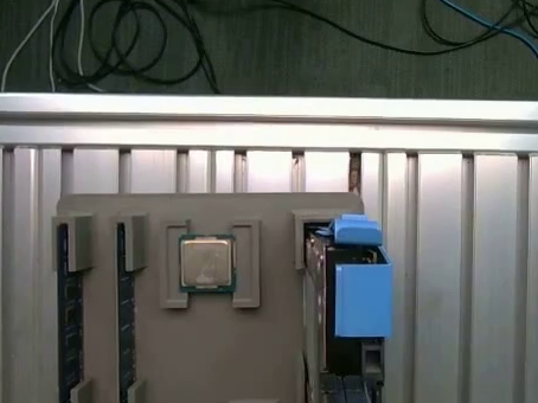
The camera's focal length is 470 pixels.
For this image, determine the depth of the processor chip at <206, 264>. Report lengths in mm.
Around 305 millimetres.
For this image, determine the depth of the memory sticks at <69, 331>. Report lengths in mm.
Around 297 millimetres.
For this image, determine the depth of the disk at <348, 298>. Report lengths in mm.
Around 167 millimetres.
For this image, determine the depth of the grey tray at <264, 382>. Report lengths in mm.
Around 320 millimetres.
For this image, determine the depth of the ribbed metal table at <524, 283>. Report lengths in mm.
Around 332 millimetres.
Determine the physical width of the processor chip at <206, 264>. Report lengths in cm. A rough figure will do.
Around 4 centimetres.
